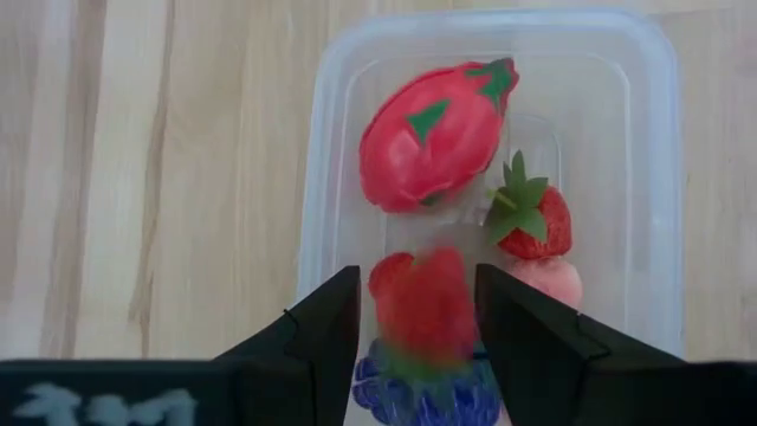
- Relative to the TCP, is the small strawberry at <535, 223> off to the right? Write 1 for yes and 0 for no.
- 1
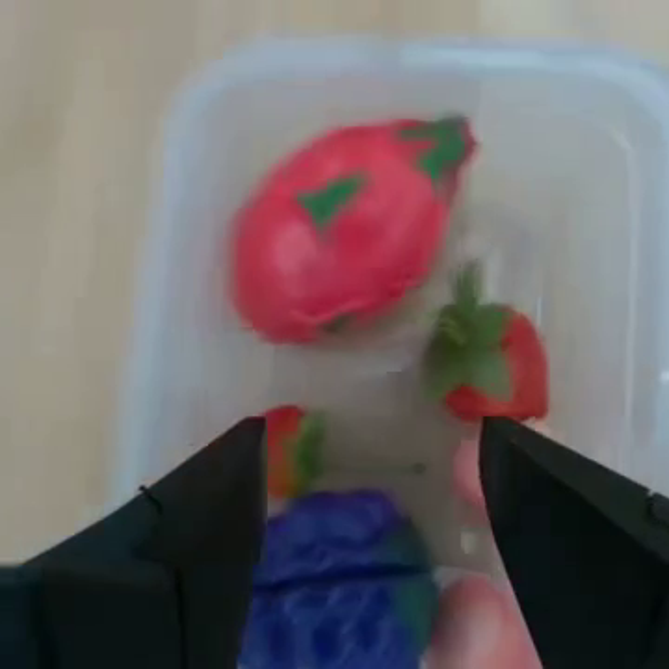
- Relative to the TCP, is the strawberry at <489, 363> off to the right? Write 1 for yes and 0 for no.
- 1
